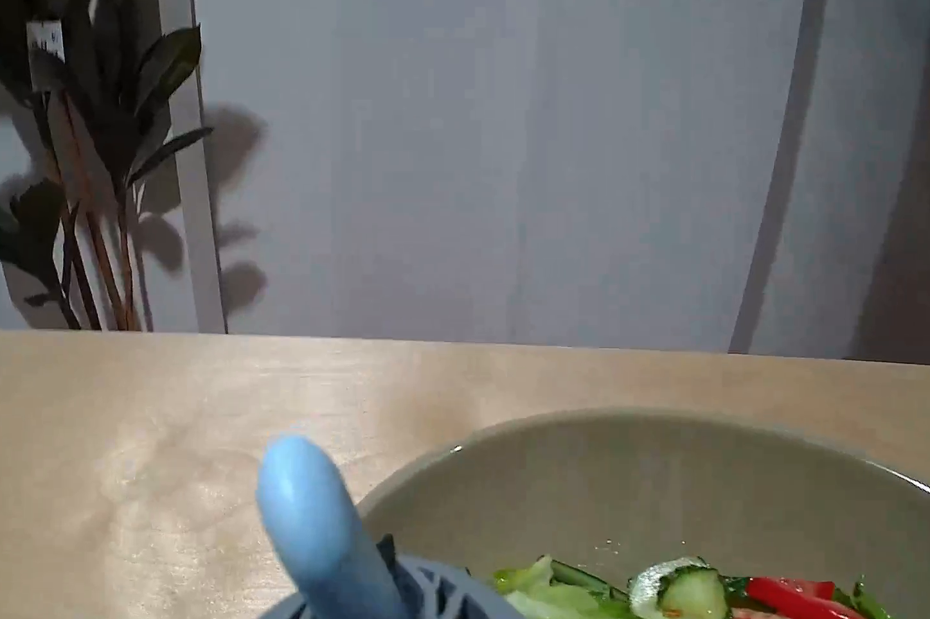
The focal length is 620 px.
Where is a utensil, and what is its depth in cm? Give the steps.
Pixel: (337, 569)
Edges: (302, 595), (376, 546)
Size in the image = √((376 - 302)² + (595 - 546)²) = 89 px
Physical size ≈ 1.3 cm
Distance from the camera = focal length · physical size / size in the image = 620 · 1.3 / 89 = 9.1 cm
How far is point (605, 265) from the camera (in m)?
1.41
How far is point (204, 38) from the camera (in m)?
1.36
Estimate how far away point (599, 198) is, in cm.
133.4
